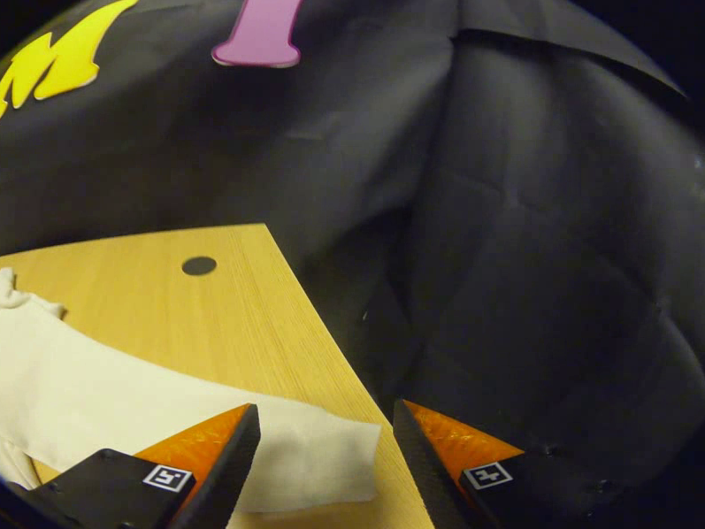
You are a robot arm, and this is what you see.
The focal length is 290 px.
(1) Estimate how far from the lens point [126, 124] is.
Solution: 12.7 inches
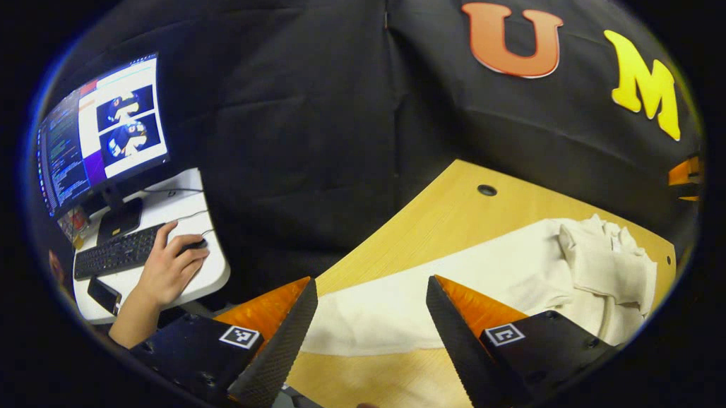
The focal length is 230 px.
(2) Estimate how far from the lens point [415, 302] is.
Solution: 10.7 inches
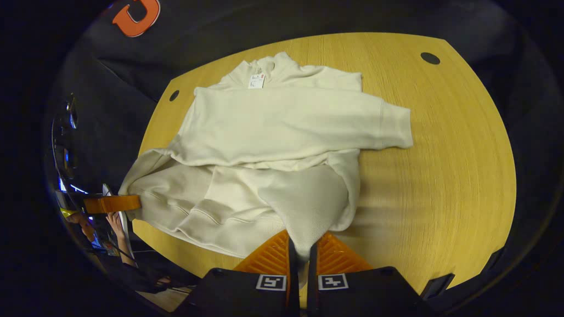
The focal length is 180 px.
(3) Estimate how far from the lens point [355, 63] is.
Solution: 13.0 inches
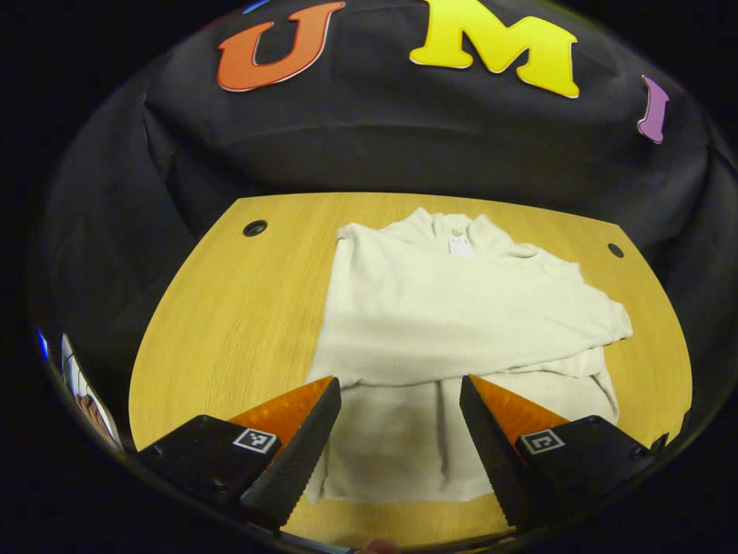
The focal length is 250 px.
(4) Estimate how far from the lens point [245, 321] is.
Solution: 11.1 inches
